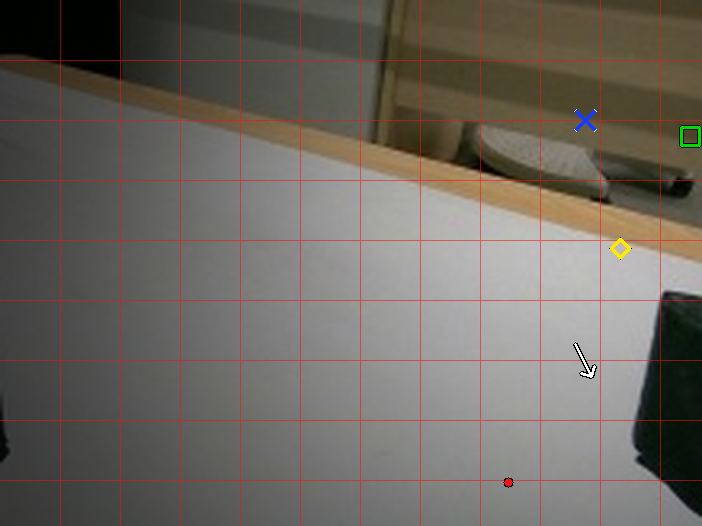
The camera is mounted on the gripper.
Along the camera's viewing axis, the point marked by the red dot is 9.4 inches out.
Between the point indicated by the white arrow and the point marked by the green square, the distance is 48.8 inches.
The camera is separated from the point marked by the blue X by 57.3 inches.
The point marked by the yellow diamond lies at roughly 15.6 inches from the camera.
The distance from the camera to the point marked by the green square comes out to 54.5 inches.
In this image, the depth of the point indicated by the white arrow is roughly 11.6 inches.
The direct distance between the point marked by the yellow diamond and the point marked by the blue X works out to 44.8 inches.
